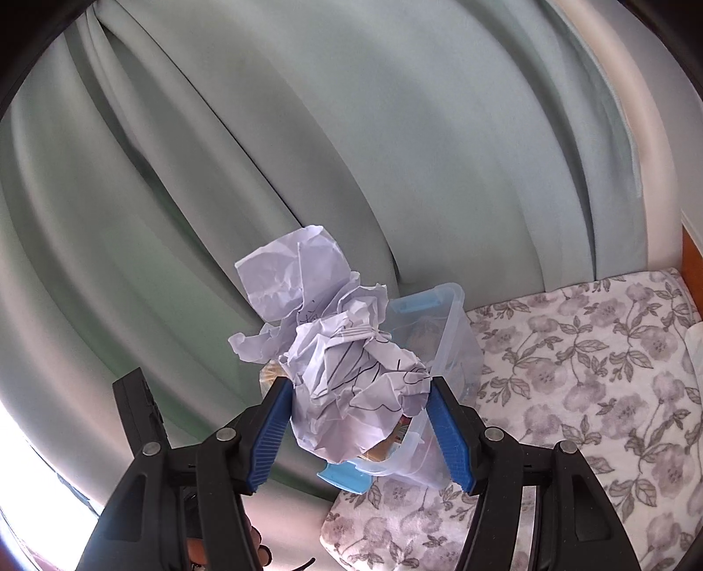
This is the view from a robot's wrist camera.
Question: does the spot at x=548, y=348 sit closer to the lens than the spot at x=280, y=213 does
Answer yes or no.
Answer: Yes.

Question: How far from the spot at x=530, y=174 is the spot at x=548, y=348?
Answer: About 0.280m.

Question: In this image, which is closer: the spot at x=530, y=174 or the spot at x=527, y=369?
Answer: The spot at x=530, y=174.

